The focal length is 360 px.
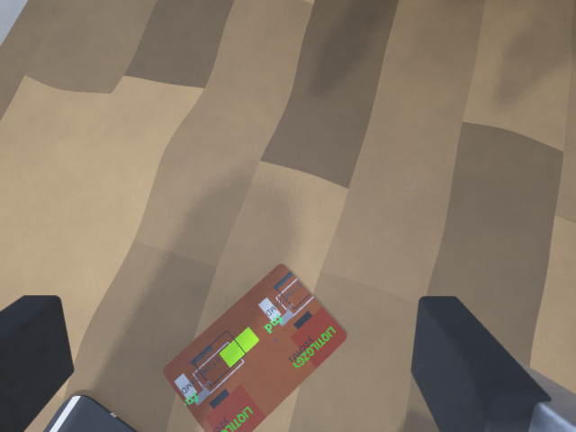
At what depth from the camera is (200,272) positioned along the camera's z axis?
0.663 ft

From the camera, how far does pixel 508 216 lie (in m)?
0.20

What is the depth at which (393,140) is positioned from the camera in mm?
219

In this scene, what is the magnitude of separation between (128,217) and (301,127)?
12.0cm

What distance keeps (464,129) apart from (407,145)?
1.47 inches

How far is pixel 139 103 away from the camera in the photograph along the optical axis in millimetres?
235

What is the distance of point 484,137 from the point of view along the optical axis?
0.711 feet

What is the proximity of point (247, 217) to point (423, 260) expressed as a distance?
0.337 feet

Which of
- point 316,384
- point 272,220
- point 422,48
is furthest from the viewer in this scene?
point 422,48

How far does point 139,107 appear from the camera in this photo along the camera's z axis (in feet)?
0.77

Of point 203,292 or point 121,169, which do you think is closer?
point 203,292

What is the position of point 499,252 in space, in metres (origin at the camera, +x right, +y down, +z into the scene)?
(0.117, 0.020, 0.197)

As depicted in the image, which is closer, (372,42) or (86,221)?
(86,221)

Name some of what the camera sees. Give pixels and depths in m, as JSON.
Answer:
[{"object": "card", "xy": [254, 355], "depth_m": 0.188}]

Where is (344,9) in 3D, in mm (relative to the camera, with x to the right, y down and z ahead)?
(39, -144, 248)

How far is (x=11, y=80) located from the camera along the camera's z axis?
24.5 cm

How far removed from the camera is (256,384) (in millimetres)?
184

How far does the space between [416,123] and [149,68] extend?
18.0cm
